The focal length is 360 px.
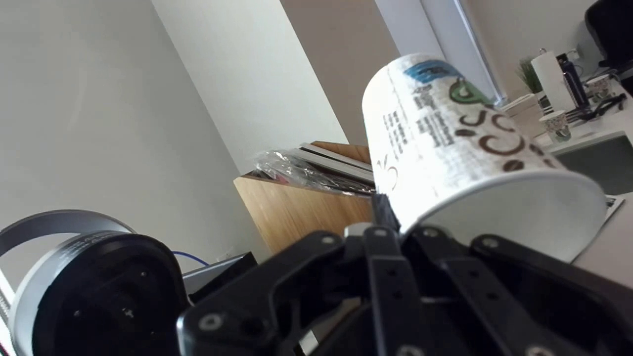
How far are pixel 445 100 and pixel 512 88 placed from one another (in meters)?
2.57

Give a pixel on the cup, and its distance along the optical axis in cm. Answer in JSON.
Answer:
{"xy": [440, 123], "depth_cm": 15.0}

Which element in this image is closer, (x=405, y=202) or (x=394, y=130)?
(x=405, y=202)

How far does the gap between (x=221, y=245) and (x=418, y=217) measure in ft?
3.24

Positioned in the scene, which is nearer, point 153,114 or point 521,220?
point 521,220

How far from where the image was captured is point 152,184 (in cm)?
95.8

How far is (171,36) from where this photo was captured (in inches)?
44.04

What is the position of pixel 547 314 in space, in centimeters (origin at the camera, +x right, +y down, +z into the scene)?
(6.5, 3.9, 10.4)

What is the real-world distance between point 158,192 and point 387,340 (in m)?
0.99

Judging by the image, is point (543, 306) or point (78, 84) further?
point (78, 84)

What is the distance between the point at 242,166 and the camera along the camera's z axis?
1.15m

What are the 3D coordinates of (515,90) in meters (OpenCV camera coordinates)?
(1.275, -0.579, 2.360)

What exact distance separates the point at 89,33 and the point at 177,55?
23.7 cm

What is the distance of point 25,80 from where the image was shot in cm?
82.0

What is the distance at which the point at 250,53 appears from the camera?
3.219ft

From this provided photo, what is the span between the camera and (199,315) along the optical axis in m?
0.09

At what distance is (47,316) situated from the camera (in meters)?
0.22

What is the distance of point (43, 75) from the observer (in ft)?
2.78
